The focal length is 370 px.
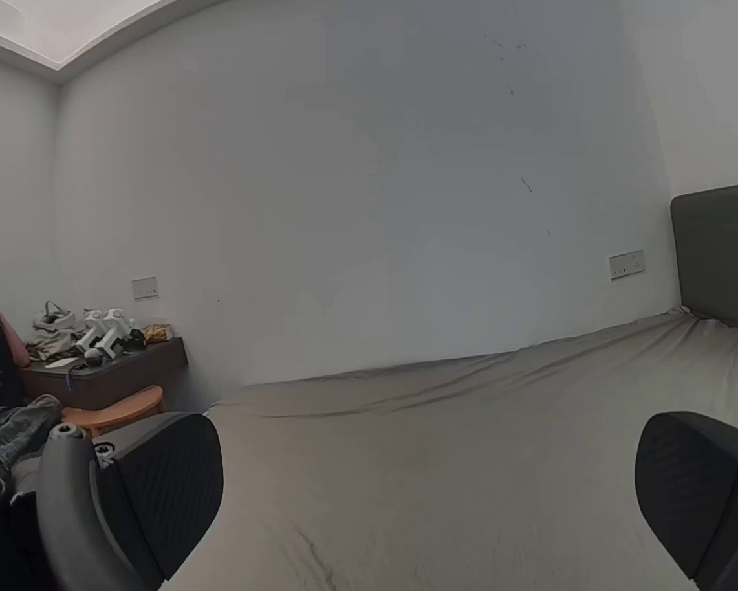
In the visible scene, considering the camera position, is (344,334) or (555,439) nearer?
(555,439)

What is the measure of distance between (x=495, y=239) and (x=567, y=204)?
335 mm

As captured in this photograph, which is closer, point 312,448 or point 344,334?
point 312,448

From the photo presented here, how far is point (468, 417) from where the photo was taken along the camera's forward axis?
983 millimetres

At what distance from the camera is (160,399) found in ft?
4.077

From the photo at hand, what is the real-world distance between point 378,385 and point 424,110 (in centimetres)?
108.1

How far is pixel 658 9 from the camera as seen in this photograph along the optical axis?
32.36 inches

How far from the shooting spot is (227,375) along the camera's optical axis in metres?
1.633

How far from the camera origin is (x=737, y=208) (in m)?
0.755

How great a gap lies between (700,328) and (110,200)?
9.014ft

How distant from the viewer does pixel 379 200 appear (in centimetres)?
139.8

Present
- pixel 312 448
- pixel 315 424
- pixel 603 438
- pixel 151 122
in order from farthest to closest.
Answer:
pixel 151 122, pixel 315 424, pixel 312 448, pixel 603 438

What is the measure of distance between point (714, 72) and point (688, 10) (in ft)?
0.889

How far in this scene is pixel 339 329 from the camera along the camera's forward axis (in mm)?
1504

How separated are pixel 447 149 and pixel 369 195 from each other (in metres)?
0.357

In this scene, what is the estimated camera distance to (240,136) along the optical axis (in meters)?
1.455

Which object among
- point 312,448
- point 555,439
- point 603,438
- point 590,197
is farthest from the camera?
point 590,197

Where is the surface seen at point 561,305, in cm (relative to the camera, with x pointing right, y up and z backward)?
(76.5, -5.8, -134.1)

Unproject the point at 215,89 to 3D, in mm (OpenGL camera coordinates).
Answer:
(-753, 912, -1445)

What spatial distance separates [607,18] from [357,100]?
1249 mm

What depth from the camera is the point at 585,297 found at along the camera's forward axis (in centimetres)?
131.8

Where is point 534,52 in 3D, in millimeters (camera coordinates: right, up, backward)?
(673, 1014, -1190)

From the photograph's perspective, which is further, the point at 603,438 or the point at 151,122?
the point at 151,122
